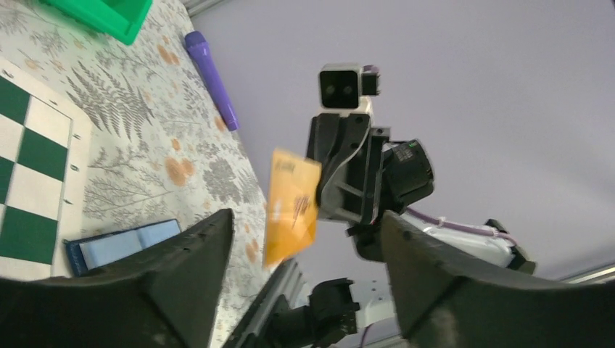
In 3D, how far are the fingertips from the chessboard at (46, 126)? Round it. Write numbers in words.
Answer: Twenty-seven centimetres
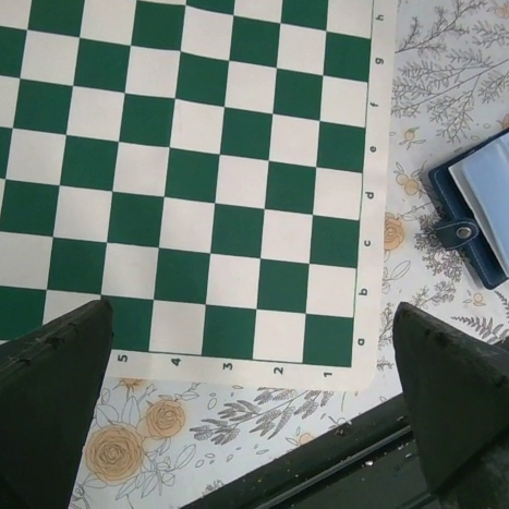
In 3D, how far are the fingertips from the chessboard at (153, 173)? Round it. Write numbers in words.
Answer: Twenty-two centimetres
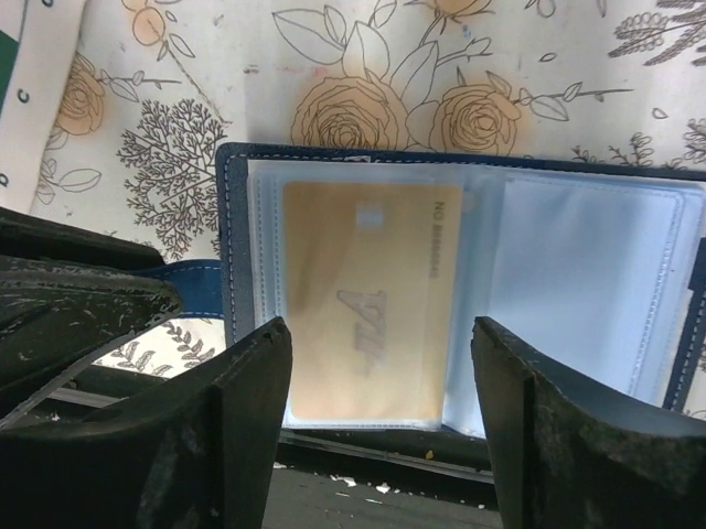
In 3D, how far are the fingertips from the tan-gold credit card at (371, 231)? Round it. Write numbers in words.
Answer: Three centimetres
